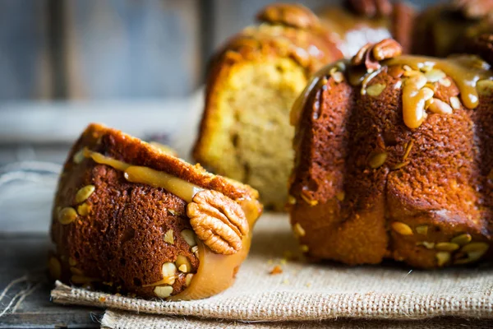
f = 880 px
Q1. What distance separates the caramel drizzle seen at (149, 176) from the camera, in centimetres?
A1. The caramel drizzle seen at (149, 176) sits about 37.0 centimetres away.

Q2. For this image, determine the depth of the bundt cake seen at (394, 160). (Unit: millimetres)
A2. It's about 383 millimetres away.

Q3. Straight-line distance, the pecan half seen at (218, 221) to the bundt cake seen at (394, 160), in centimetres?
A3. 8.3 centimetres or so.

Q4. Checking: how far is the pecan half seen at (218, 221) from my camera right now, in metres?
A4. The pecan half seen at (218, 221) sits about 0.361 metres away.

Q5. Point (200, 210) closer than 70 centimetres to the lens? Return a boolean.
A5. True

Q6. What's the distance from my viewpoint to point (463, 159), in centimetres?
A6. Somewhere near 38.6 centimetres.

